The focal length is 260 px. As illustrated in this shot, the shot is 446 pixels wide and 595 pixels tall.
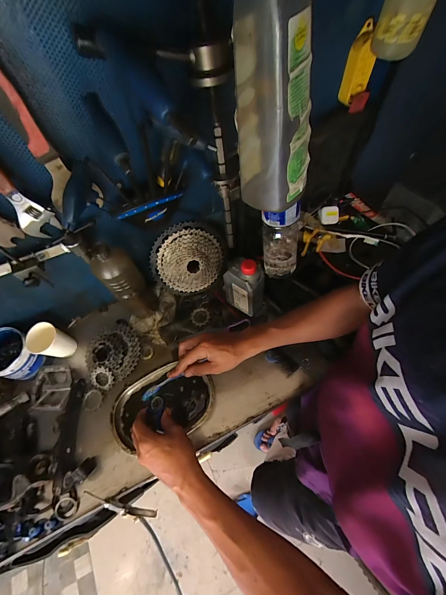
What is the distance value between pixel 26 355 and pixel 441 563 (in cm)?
70.1

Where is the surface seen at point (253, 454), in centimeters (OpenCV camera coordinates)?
(14.3, 73.8, 123.6)

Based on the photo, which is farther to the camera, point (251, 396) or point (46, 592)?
point (46, 592)

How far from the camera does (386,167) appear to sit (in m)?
0.720

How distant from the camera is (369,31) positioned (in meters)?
0.446

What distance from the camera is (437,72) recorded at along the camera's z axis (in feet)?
1.798

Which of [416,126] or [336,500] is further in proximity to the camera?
[416,126]

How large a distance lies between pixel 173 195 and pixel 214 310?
303mm

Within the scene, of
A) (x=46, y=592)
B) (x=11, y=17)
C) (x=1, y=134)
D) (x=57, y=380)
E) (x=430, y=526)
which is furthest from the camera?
(x=46, y=592)

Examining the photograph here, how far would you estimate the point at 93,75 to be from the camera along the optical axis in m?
0.333

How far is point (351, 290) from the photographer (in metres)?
0.458

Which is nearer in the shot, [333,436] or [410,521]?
[410,521]

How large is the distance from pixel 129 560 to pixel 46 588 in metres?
0.335

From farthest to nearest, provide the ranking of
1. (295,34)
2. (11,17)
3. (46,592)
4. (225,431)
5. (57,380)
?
(46,592) > (57,380) > (225,431) > (11,17) > (295,34)

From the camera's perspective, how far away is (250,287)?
543 mm

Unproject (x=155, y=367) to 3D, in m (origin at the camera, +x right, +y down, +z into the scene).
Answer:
(-0.162, 0.168, 0.630)

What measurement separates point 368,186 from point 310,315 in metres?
0.518

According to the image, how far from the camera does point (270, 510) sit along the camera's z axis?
2.196 feet

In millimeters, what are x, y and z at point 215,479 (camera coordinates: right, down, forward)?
(-35, 837, 1210)

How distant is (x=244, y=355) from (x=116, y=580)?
4.301 ft

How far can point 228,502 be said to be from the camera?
1.205 feet

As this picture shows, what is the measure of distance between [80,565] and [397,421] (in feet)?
5.042

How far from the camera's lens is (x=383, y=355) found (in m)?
0.279
